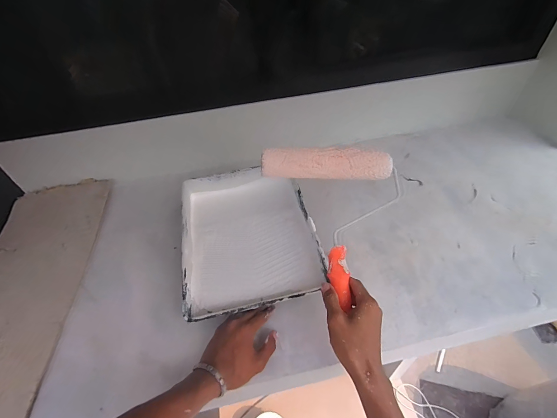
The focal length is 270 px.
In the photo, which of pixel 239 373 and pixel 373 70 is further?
pixel 373 70

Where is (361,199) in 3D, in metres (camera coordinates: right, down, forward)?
(0.217, -0.025, 0.704)

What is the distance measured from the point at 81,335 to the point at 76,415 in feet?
0.444

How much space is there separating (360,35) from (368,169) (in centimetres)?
61.8

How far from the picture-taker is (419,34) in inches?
33.88

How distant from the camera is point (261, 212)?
673 mm

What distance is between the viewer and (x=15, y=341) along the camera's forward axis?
489mm

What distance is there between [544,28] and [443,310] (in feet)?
2.945

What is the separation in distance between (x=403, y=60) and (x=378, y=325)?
0.894 m

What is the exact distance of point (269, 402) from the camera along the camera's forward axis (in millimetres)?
2288

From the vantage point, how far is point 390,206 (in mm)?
663

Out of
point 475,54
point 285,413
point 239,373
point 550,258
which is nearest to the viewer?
point 239,373

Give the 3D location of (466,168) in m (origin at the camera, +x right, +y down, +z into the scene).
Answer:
(0.528, -0.112, 0.762)

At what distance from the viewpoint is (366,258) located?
57.9 cm

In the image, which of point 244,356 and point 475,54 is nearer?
point 244,356

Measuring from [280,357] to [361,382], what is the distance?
17.5cm

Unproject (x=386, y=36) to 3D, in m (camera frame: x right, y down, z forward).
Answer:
(0.346, -0.549, 0.865)

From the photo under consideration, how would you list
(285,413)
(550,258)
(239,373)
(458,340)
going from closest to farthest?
(239,373)
(458,340)
(550,258)
(285,413)

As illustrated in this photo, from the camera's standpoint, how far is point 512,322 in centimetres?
47.0

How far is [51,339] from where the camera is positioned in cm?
49.1

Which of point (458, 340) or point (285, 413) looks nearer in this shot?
point (458, 340)

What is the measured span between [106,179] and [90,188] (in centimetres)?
5.0

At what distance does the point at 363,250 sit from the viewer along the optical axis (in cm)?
59.5
